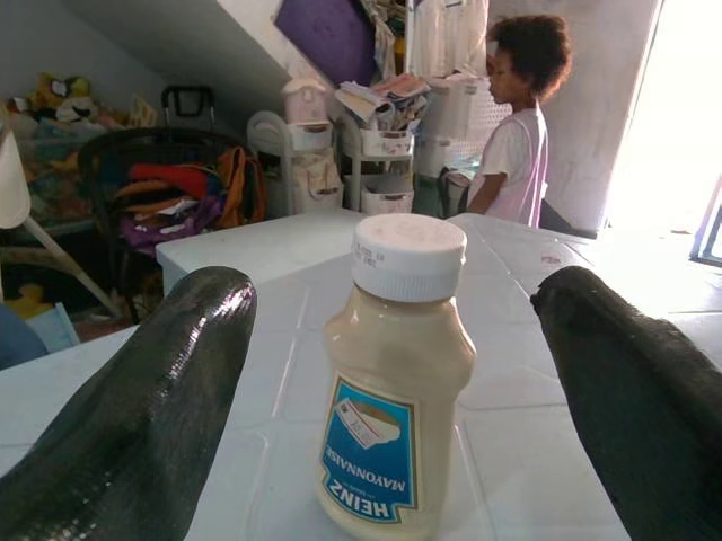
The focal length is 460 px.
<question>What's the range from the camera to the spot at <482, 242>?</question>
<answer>22.6 inches.</answer>
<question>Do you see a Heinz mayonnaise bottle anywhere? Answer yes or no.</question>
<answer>Yes.</answer>
